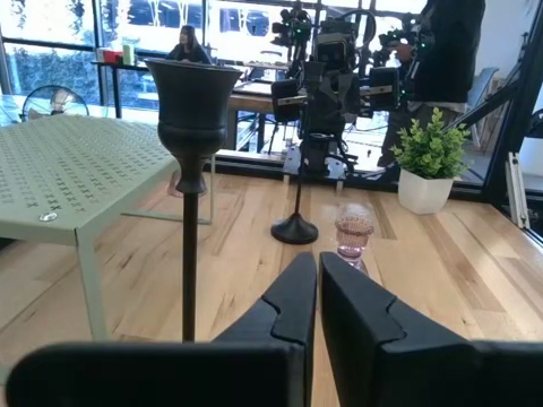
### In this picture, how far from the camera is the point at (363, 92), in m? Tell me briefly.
The distance between the lens and the point at (363, 92) is 0.558 metres.

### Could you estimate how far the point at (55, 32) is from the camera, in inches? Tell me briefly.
The depth of the point at (55, 32) is 158.3 inches.

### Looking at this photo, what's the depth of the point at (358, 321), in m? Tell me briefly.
In camera coordinates, the point at (358, 321) has a depth of 0.067 metres.

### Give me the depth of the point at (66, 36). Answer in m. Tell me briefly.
From the lens, the point at (66, 36) is about 4.040 metres away.

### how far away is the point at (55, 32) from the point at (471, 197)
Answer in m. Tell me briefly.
The point at (55, 32) lies at a distance from the point at (471, 197) of about 4.642 metres.

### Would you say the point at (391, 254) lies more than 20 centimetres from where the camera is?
Yes

